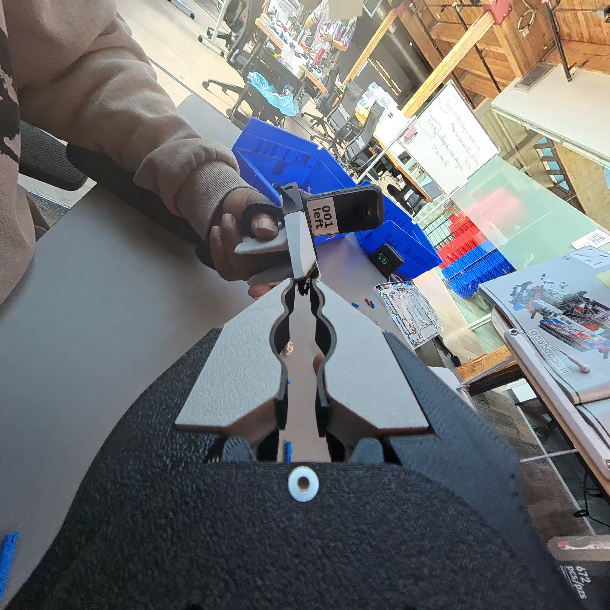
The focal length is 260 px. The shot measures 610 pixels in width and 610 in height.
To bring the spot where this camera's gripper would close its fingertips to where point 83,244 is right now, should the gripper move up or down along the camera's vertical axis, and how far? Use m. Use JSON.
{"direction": "up", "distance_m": 0.040}

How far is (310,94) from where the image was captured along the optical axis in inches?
102.64

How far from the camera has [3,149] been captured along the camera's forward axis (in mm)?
178

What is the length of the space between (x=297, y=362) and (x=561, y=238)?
4.864 m

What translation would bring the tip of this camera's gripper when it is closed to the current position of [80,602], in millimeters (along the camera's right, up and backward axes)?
(-32, -57, 116)

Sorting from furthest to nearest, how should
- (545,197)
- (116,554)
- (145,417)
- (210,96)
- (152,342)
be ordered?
(545,197)
(210,96)
(152,342)
(145,417)
(116,554)

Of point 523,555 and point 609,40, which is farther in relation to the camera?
point 609,40

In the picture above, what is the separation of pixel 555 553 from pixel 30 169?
0.914 meters

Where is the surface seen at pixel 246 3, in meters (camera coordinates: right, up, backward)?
(-0.483, 2.486, -2.107)

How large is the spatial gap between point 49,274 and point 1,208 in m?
0.050

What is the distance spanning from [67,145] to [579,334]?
0.714 metres

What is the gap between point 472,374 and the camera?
2.409m

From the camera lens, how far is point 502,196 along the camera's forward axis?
438.4 centimetres

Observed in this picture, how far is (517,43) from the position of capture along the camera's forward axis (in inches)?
171.04

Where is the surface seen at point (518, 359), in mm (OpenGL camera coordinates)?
(353, -89, -422)

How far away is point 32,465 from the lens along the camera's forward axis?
5.61 inches

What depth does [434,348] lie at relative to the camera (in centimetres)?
61.9

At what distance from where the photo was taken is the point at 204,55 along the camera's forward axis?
3.147m

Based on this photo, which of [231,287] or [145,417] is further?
[231,287]

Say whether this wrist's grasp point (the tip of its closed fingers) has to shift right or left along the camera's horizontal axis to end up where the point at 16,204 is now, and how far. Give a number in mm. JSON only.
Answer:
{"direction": "left", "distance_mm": 220}

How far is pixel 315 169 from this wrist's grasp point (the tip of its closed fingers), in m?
0.601

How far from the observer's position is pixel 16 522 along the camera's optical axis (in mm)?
129

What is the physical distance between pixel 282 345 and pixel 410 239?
0.686 meters

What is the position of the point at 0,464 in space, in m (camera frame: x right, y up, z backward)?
(-0.162, -0.085, -0.136)

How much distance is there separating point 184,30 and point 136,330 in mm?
4804

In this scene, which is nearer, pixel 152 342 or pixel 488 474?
pixel 488 474

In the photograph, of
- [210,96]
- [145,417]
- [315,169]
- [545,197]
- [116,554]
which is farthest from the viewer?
[545,197]
